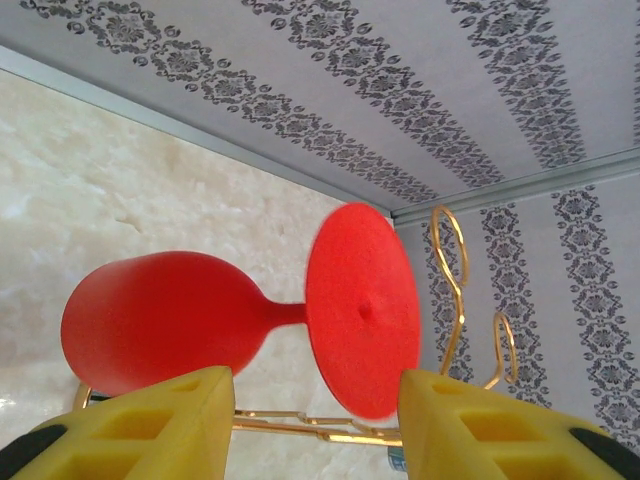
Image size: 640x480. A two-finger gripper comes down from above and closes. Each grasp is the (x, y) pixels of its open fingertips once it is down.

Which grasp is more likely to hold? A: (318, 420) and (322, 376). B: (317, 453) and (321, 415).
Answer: B

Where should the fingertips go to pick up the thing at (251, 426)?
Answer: [[316, 459], [321, 409]]

